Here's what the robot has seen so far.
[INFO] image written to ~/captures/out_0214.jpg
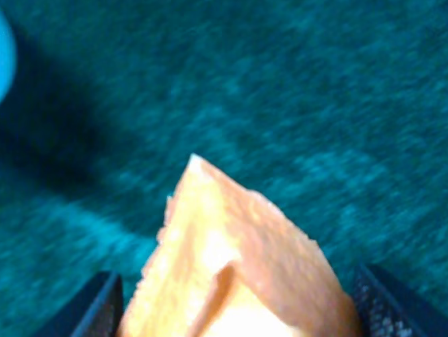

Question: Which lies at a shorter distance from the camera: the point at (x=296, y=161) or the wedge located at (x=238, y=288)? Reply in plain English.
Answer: Going with the wedge located at (x=238, y=288).

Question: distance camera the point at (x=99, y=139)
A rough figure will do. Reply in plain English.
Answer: Roughly 25 centimetres.

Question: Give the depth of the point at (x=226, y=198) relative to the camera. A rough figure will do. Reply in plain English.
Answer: 10 centimetres, roughly.

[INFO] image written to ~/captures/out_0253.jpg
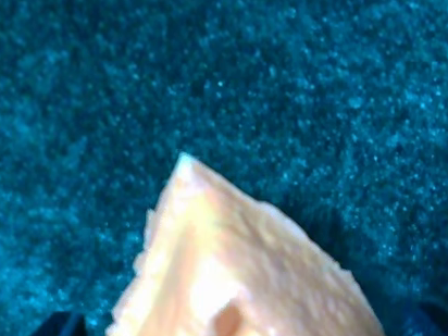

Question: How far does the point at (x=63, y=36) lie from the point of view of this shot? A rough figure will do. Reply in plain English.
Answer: I'd say 13 centimetres.

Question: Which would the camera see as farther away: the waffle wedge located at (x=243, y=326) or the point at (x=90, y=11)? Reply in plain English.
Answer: The point at (x=90, y=11), it's more distant.

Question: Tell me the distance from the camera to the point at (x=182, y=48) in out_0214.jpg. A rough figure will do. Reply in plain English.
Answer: 25 centimetres, roughly.

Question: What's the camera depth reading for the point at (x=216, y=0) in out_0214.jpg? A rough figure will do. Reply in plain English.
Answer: Maybe 25 centimetres.

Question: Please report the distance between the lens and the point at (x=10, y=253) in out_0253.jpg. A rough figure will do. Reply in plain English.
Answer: Close to 14 centimetres.

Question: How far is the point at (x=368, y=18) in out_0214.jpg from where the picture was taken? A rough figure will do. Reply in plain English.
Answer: About 27 centimetres from the camera.

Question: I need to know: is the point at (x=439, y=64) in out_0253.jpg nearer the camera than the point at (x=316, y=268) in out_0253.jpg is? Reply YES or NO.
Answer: NO

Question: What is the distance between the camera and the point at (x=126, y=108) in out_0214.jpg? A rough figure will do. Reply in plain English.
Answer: Looks like 25 centimetres.

